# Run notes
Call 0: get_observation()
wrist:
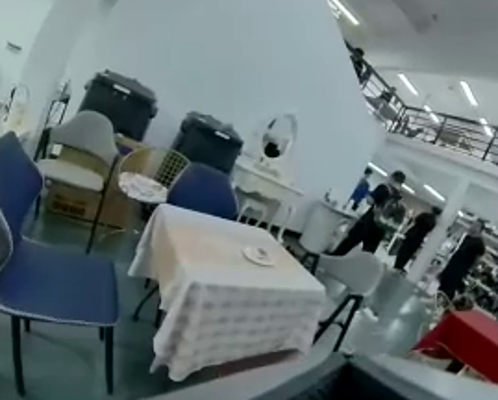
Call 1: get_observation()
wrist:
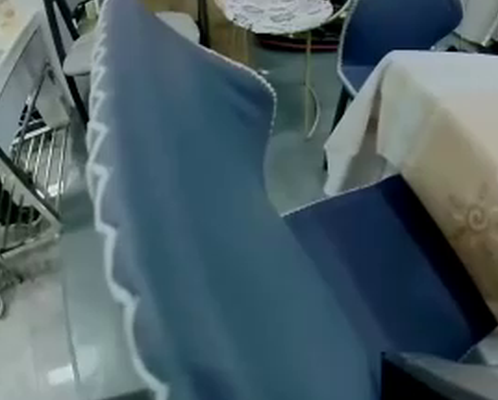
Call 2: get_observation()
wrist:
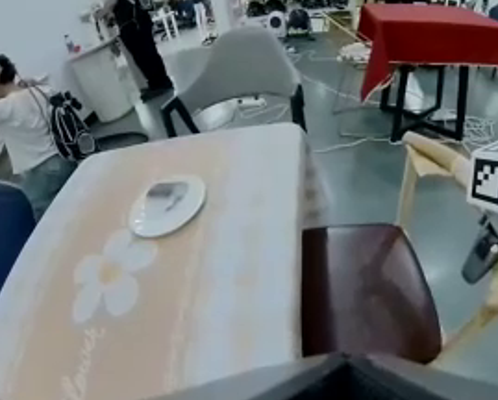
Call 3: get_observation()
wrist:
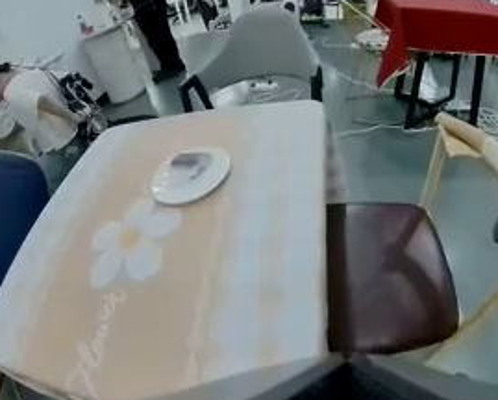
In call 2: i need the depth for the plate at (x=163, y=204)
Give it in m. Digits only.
0.53
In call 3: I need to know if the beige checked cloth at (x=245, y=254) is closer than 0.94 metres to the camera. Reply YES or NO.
YES
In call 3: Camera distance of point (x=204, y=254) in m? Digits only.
0.40
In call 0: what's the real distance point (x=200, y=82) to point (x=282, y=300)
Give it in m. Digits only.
2.61
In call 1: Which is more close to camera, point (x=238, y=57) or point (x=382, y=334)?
point (x=382, y=334)
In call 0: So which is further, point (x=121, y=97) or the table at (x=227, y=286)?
point (x=121, y=97)
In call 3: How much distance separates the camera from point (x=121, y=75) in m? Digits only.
2.80
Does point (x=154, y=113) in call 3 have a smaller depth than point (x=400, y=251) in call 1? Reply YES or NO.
NO
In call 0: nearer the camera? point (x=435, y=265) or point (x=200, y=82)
point (x=200, y=82)
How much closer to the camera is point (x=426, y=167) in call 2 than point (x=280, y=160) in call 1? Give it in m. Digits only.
0.68
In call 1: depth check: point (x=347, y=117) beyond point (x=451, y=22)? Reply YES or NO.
NO
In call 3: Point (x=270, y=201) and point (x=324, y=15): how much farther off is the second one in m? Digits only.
3.40
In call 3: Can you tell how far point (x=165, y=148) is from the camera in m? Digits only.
0.64
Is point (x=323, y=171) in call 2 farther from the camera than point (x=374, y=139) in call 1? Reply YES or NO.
YES
